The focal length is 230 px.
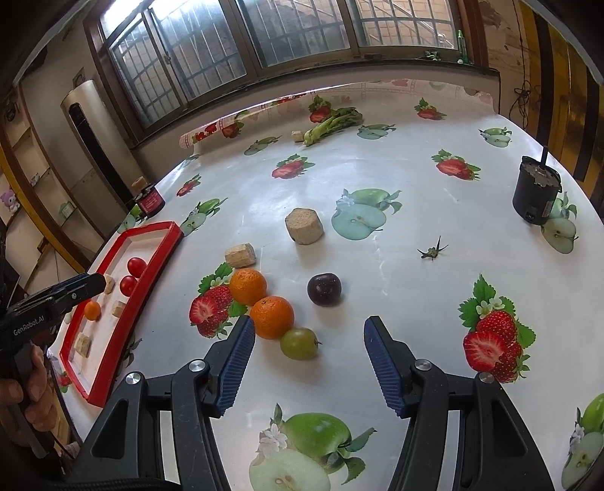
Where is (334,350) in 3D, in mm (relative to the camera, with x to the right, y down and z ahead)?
(20, 69, 167)

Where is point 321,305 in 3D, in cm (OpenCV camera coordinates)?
(1.1, 3.8, 19.5)

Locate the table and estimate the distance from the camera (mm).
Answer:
[377,159], 326 mm

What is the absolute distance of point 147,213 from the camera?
42.6 centimetres

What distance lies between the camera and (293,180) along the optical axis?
0.340 m

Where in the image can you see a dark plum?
[324, 289]

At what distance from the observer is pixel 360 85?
428mm

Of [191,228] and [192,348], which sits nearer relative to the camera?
[192,348]

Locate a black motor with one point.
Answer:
(535, 192)

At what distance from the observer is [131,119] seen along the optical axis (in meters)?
1.344

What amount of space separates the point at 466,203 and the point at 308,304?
0.216m

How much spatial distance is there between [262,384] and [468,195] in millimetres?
303

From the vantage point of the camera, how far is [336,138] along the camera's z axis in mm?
413

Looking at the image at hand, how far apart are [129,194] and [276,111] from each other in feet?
5.696

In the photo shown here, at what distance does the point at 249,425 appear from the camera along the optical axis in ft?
0.464

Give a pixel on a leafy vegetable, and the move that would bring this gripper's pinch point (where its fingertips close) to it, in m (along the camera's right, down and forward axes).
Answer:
[332, 123], offset (0.050, -0.320, 0.291)

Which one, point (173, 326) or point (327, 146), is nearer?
point (173, 326)

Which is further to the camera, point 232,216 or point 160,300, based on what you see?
point 232,216

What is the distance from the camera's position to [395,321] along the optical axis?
16.8 cm

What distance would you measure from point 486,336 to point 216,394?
0.184 m

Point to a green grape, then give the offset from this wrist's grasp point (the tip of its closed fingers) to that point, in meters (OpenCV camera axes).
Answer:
(299,343), offset (-0.007, 0.022, 0.029)

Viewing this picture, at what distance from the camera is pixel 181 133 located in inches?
54.67

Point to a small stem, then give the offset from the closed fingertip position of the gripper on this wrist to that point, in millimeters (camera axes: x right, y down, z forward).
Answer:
(432, 252), offset (116, -44, 68)
